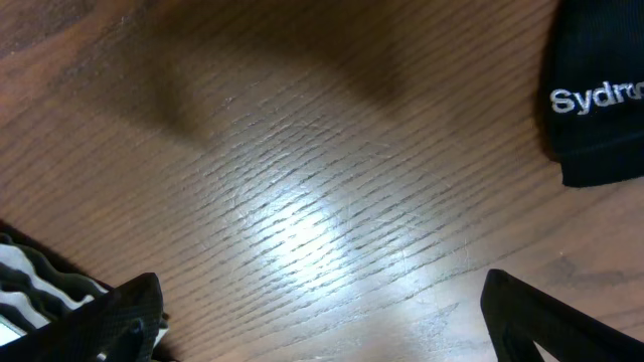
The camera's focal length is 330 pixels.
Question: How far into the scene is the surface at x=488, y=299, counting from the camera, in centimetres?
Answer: 9.1 cm

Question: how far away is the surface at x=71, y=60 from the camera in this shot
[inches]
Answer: 4.7 in

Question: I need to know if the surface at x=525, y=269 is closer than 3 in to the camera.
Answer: Nope

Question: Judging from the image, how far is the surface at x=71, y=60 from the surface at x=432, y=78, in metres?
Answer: 0.133 m

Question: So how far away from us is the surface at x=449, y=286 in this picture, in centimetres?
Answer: 16.2 cm

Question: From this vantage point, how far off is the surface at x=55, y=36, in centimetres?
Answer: 11.5 cm

